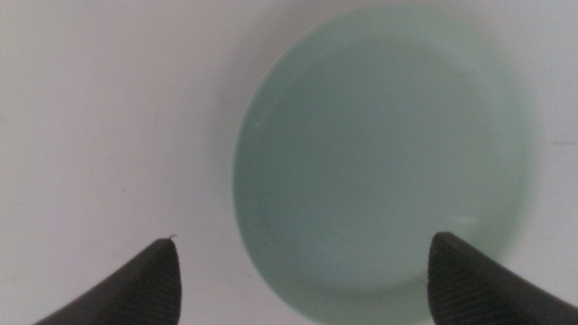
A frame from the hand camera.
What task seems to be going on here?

The gripper seems to be positioned over a pale green dish, either to pick it up or just after setting it down.

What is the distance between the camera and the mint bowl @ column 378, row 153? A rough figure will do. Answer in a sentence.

It's roughly 244 mm from the lens.

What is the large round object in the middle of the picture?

It is a pale green dish that looks like a shallow bowl or plate.

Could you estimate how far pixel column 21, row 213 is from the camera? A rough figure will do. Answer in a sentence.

That's 208 mm.

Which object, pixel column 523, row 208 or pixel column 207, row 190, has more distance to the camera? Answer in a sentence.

I'd go with pixel column 523, row 208.

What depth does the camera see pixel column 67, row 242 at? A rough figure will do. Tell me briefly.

About 214 mm.

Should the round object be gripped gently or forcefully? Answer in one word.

Gently

